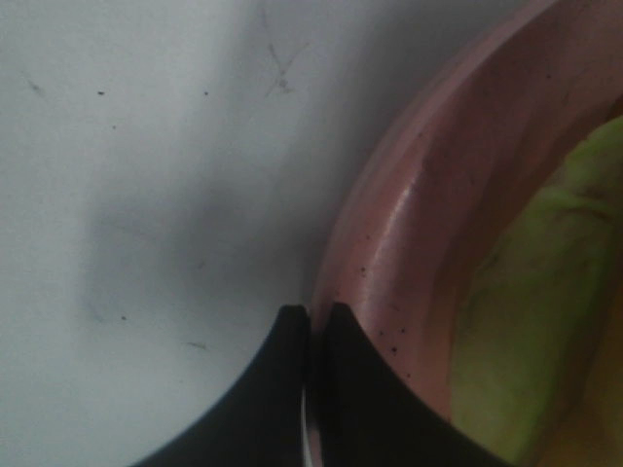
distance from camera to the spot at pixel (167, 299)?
14.1cm
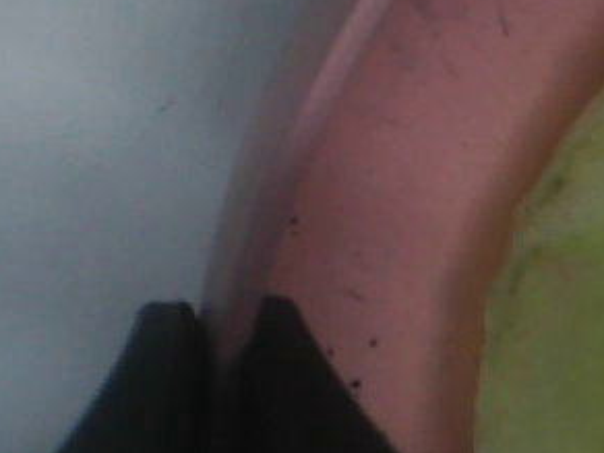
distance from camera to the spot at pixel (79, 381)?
23.7cm
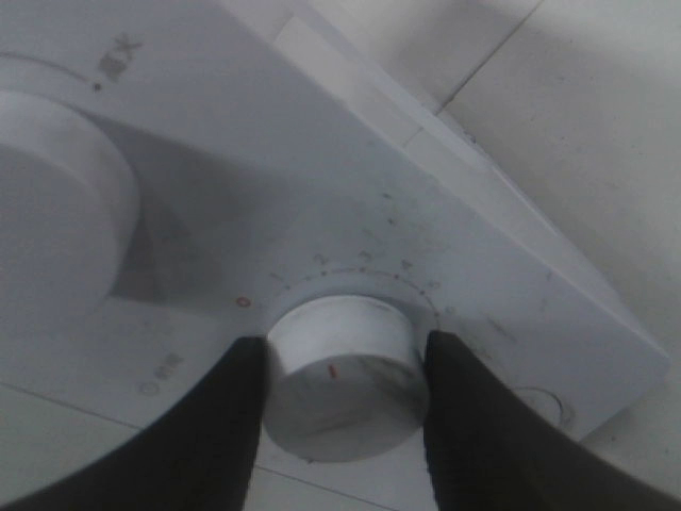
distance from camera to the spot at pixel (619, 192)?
22.8cm
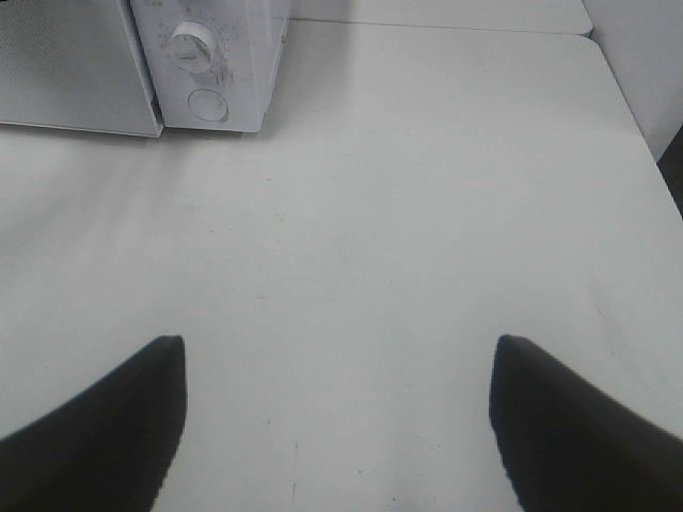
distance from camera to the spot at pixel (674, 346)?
40.5cm
